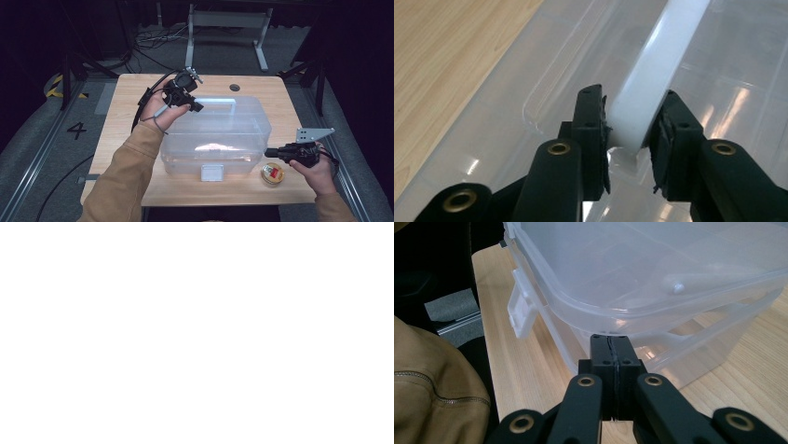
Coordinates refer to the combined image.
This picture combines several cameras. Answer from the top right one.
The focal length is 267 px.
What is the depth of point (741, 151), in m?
0.074
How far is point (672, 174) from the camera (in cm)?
8.4
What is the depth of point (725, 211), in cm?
6.0
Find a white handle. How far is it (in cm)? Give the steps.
Pixel: (661, 57)
Edge pixels: (646, 43), (680, 60)
Span in the image = √((680 - 646)² + (60 - 43)²) = 38 px
Real span ≈ 1.4 cm
Depth = focal length · real span / span in the image = 267 · 1.4 / 38 = 9.8 cm
